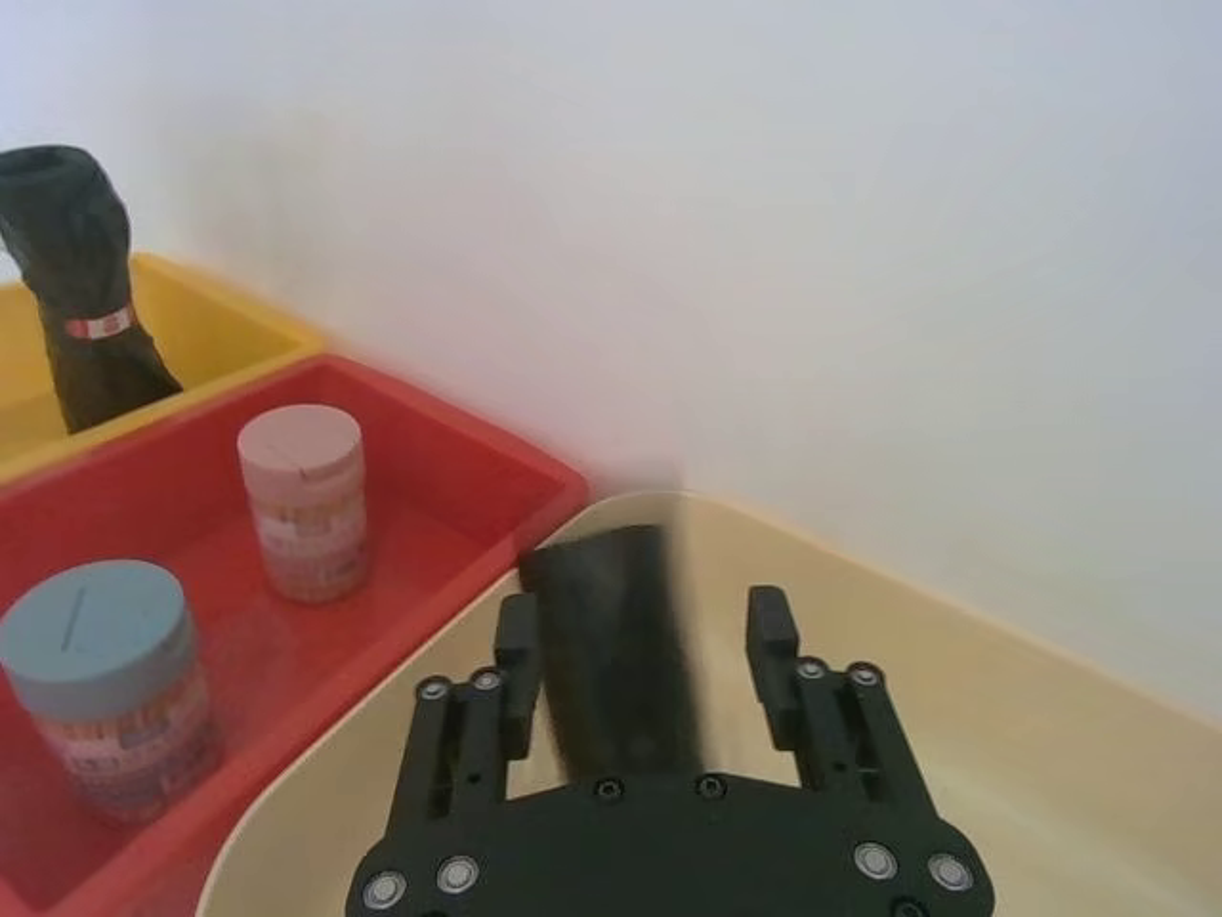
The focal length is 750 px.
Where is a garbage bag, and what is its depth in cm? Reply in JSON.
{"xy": [65, 230], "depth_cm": 31.6}
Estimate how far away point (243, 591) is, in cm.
34.1
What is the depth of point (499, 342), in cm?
36.1
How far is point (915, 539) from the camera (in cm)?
29.7
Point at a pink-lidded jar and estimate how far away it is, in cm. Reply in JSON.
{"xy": [298, 449], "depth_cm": 30.6}
